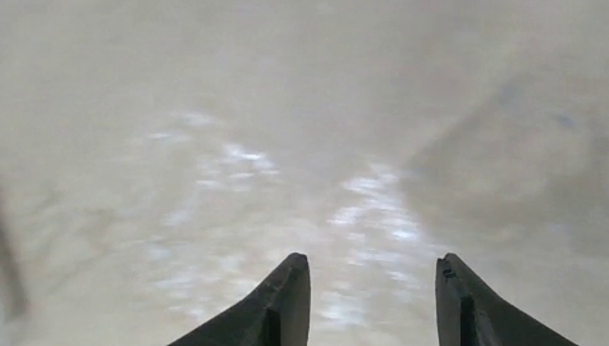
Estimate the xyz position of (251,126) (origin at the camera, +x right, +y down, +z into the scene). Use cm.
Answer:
(-1.8, -1.6, 20.1)

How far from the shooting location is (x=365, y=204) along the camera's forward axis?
18.9 centimetres

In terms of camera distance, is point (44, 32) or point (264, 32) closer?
point (264, 32)

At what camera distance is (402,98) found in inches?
6.92

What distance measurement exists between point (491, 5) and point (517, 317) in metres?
0.100

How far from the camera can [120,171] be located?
0.231 m

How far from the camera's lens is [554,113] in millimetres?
157

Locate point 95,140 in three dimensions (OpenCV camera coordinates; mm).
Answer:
(-81, -12, 232)

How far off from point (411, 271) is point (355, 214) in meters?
0.028

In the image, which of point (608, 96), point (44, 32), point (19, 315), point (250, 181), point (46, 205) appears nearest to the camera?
point (608, 96)

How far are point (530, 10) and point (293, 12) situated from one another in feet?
0.243

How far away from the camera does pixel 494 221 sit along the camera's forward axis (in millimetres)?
171

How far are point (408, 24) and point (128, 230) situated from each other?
0.140m

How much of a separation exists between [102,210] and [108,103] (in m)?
0.045

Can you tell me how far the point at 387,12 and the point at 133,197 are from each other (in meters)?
0.125

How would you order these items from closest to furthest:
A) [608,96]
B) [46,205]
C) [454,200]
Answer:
[608,96] < [454,200] < [46,205]

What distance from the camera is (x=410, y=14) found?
169 mm

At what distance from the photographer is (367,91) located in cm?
18.0

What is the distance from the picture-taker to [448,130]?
0.172 metres

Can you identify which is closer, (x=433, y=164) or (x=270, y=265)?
(x=433, y=164)

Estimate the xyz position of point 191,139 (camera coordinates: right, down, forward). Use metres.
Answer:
(-0.041, -0.012, 0.213)

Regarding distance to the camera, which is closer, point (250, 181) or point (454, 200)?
point (454, 200)

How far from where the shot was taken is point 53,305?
26.7cm
